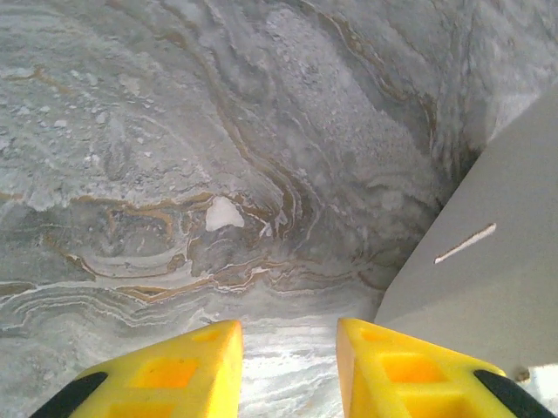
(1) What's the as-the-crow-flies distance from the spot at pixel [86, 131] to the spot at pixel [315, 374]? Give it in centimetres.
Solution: 18.3 cm
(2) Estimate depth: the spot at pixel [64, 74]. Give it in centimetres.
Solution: 14.3 cm
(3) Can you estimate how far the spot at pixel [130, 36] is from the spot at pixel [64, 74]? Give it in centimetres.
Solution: 3.5 cm
